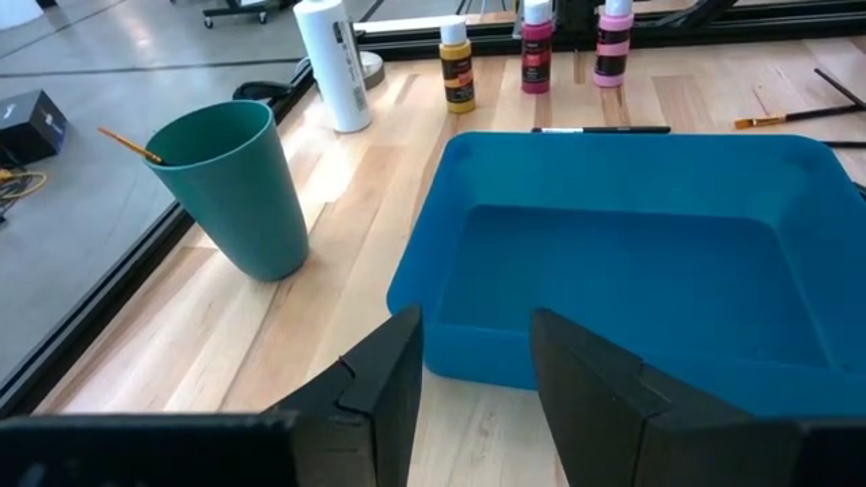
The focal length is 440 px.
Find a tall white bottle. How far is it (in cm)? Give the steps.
Pixel: (332, 61)
Edges: (312, 71), (360, 56)
Apparent size = sqrt((360 - 312)^2 + (71 - 56)^2) = 50 px
Actual size ≈ 5.3 cm
Depth = focal length * actual size / apparent size = 440 * 5.3 / 50 = 46.6 cm
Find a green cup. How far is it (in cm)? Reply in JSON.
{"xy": [236, 190], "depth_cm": 29.0}
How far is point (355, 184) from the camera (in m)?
0.438
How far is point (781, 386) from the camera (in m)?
0.193
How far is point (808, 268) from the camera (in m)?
0.279
